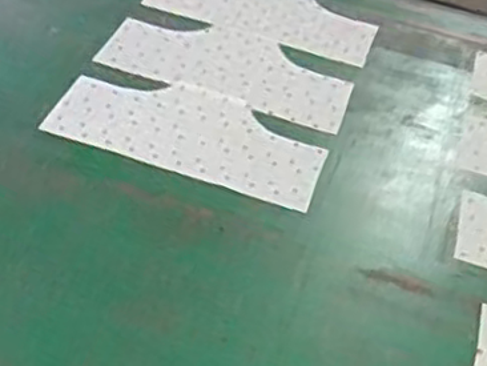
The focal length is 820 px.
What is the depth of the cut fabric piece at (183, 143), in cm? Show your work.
Endpoints: (66, 91), (322, 170)
True size ≈ 32.1 cm
Size in pixels = √((322 - 66)² + (170 - 91)²) = 268 px
Depth = focal length × true size / size in pixels = 820 × 32.1 / 268 = 98.2 cm
